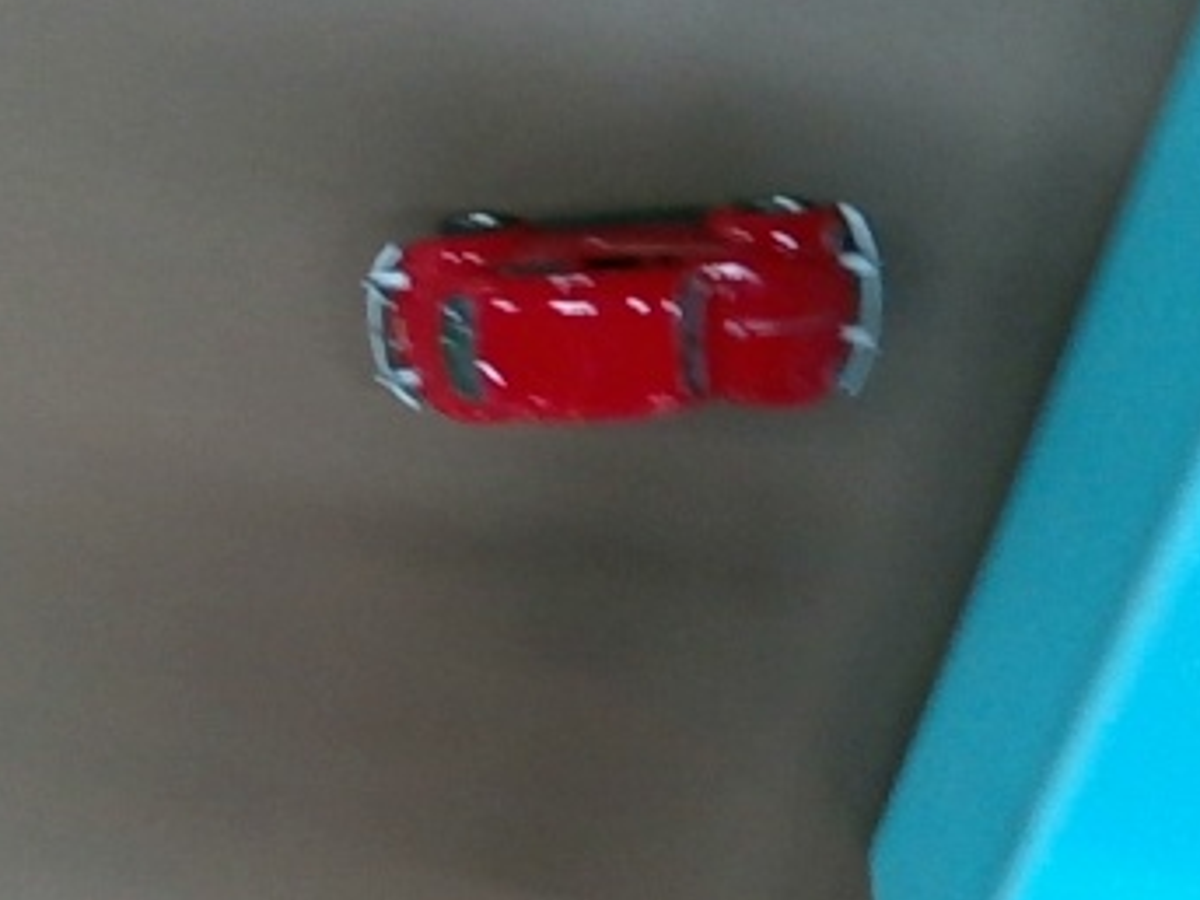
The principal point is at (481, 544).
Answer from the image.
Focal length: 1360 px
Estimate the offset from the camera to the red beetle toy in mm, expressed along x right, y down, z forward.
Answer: (30, -51, 301)
